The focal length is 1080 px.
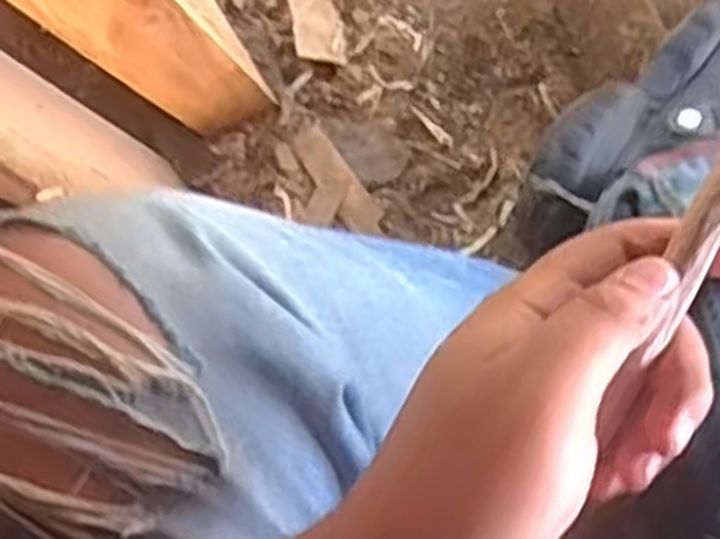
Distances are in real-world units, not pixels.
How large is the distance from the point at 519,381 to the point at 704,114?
447 millimetres

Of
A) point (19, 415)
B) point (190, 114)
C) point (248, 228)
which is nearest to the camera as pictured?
point (19, 415)

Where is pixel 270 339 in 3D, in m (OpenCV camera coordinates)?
(-0.035, 0.028, 0.426)

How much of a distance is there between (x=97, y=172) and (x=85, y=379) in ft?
0.820

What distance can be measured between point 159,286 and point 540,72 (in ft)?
1.770

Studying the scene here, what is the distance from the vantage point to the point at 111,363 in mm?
397

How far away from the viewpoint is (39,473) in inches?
15.07

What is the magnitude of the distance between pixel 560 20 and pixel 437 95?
0.122 metres

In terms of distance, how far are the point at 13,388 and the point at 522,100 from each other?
0.573 m

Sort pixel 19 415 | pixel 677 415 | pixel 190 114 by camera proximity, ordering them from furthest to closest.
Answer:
pixel 190 114, pixel 19 415, pixel 677 415

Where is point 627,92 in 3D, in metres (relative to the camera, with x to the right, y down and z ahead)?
(0.173, -0.114, 0.700)

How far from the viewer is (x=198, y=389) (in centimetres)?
40.8

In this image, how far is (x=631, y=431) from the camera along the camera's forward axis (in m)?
0.338

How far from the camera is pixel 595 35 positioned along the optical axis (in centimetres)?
88.3

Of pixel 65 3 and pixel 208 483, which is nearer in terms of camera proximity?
pixel 208 483

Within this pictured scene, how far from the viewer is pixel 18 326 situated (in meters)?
0.392

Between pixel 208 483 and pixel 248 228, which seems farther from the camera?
pixel 248 228

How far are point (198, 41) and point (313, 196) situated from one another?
0.165 meters

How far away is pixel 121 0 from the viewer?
2.025 feet

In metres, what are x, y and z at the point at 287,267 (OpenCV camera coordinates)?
(-0.031, -0.001, 0.474)

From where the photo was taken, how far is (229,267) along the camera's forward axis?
0.433m

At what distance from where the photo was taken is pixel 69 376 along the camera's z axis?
15.19 inches

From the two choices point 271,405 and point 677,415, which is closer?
point 677,415
